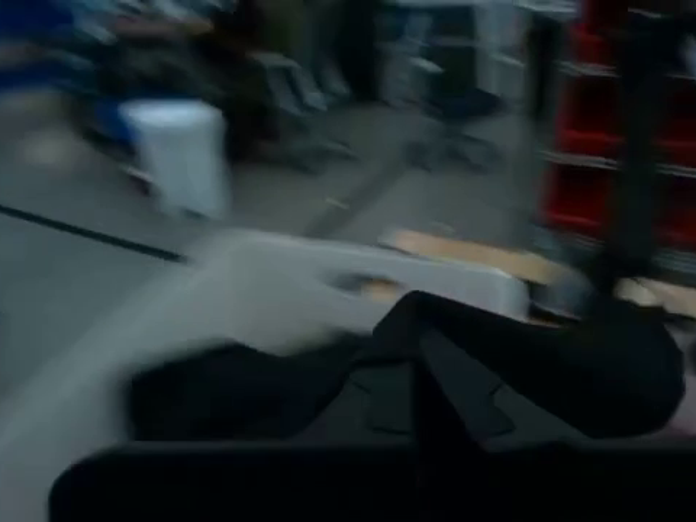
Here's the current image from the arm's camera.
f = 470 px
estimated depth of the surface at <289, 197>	2.94 meters
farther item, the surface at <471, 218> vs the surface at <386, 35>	the surface at <386, 35>
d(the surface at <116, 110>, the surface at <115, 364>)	3.26 meters
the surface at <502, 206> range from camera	2.66 meters
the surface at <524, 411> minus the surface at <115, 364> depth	-0.32 meters
